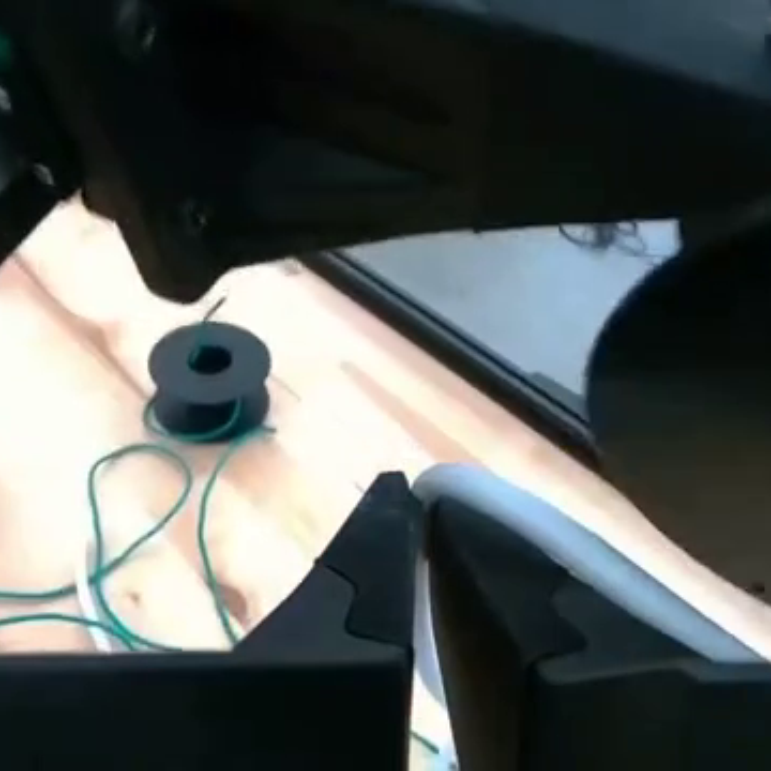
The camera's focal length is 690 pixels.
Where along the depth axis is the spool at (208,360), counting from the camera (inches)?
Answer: Maybe 15.7 inches.
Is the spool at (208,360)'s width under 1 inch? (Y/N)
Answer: N.
